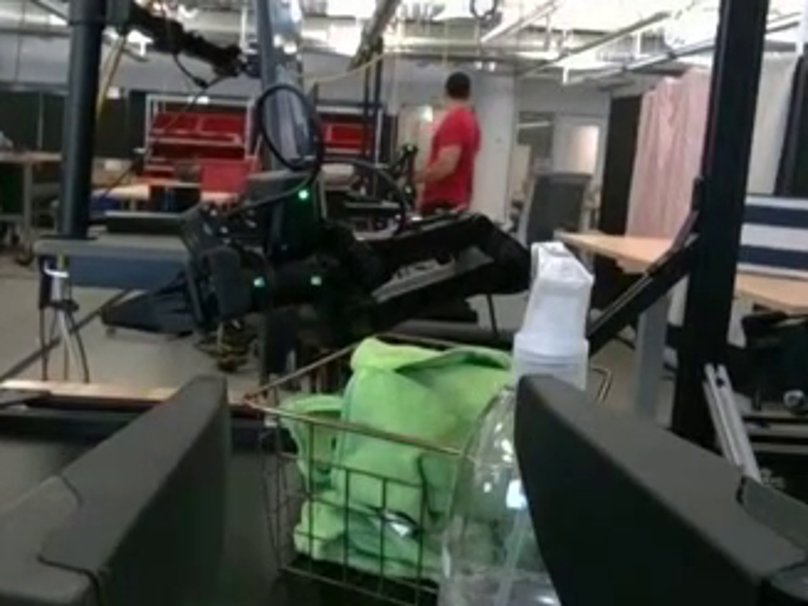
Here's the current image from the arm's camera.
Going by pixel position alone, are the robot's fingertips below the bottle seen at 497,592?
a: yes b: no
b
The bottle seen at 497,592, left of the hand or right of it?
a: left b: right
b
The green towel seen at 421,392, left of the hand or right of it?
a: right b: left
a
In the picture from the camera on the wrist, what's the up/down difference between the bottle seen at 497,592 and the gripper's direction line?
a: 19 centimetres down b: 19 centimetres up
a
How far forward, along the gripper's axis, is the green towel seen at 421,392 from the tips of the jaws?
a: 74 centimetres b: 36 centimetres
b
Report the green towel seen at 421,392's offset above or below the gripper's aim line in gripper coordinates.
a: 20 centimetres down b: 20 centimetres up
a
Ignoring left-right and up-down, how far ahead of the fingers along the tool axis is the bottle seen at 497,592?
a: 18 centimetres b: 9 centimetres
a
